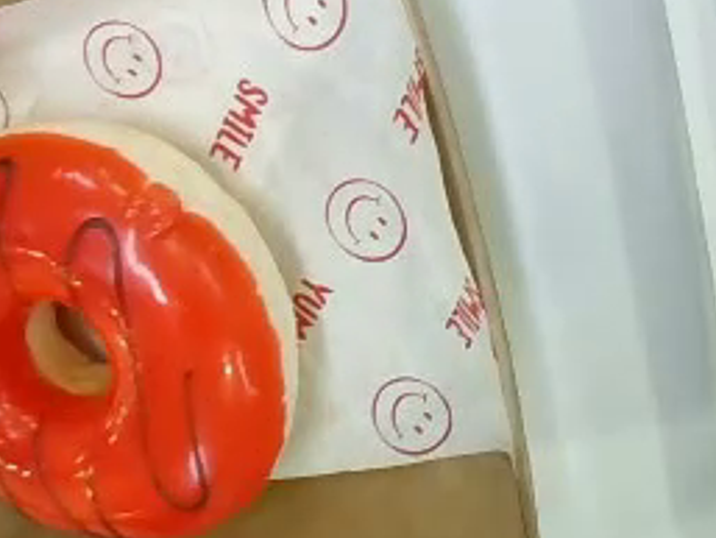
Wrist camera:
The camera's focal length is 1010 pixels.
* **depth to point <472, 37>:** 18 cm
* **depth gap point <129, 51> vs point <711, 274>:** 3 cm
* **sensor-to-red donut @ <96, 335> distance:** 19 cm
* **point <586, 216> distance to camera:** 19 cm
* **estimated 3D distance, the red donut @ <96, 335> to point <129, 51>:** 6 cm
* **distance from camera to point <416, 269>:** 20 cm
